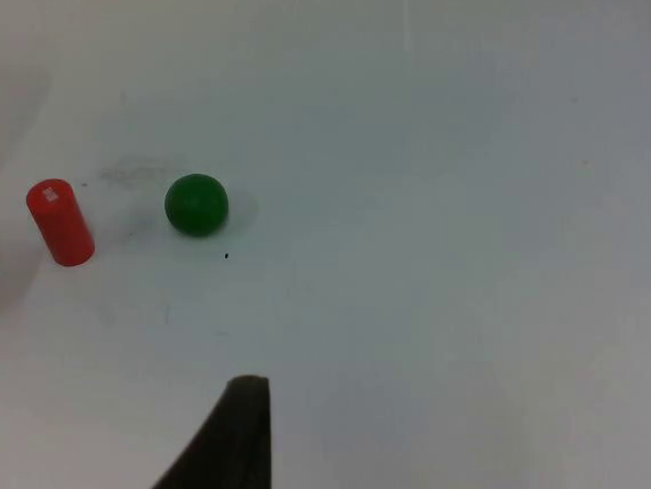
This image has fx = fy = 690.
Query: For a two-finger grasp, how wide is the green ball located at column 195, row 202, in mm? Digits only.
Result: 43
